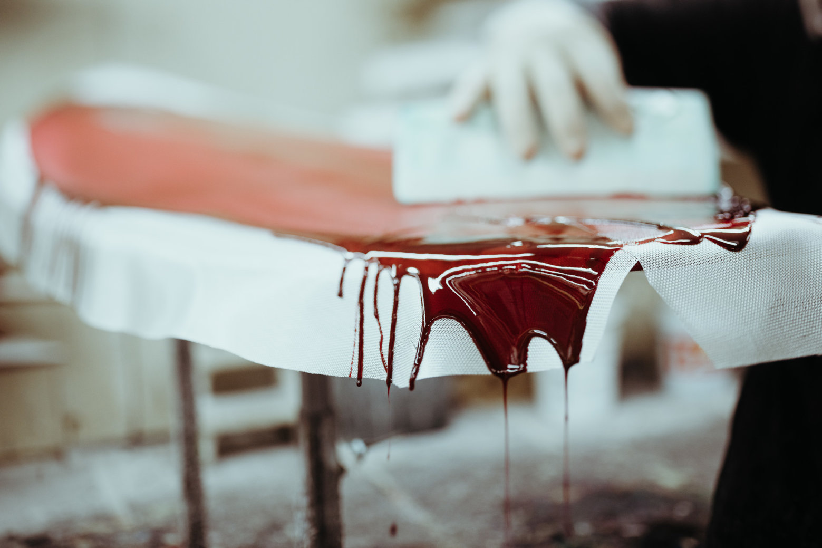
Input: How long is it, the white plastic squeegee at (600, 172) in centimetres?
Output: around 21.5 centimeters
